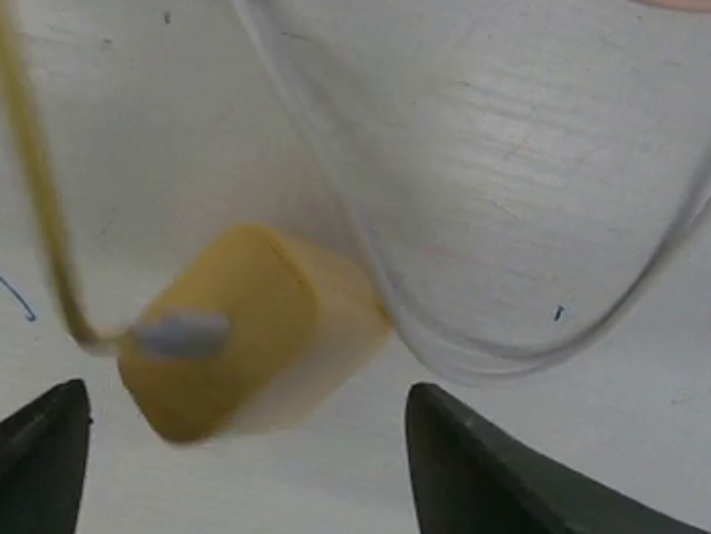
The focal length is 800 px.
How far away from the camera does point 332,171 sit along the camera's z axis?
0.584ft

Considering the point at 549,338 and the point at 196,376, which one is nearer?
the point at 196,376

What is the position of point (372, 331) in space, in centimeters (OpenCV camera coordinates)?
(0.4, 1.6, 19.2)

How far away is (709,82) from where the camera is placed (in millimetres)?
172

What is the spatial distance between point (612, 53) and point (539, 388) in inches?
3.30

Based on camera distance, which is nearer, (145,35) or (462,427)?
(462,427)

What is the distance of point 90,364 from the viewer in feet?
0.66

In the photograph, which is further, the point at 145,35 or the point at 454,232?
the point at 454,232

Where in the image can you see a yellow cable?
[5,68]

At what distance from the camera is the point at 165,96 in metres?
0.17

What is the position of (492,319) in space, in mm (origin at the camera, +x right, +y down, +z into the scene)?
(33, 13, 198)

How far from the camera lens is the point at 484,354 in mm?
203

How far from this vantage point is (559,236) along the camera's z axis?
0.616ft

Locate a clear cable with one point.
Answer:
(443,338)

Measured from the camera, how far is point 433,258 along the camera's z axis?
7.45 inches

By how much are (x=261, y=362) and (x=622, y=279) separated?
10.0cm

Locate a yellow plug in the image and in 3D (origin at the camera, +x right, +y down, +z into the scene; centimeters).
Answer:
[238,329], at (-2.0, 1.1, 13.4)

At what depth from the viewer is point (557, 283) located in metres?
0.19

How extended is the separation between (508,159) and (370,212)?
0.03 metres

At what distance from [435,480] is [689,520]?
13.7cm
